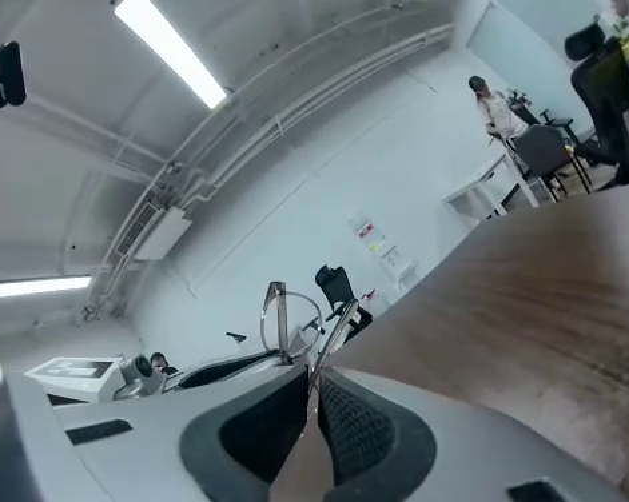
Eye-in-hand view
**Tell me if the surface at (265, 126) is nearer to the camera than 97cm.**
No

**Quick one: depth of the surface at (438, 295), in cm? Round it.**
Estimated at 56cm.

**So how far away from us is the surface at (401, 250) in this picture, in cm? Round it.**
Around 222cm.

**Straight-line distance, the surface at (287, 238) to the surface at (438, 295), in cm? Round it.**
Roughly 222cm.

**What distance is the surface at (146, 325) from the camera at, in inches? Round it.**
About 114in.

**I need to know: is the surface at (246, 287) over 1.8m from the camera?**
Yes

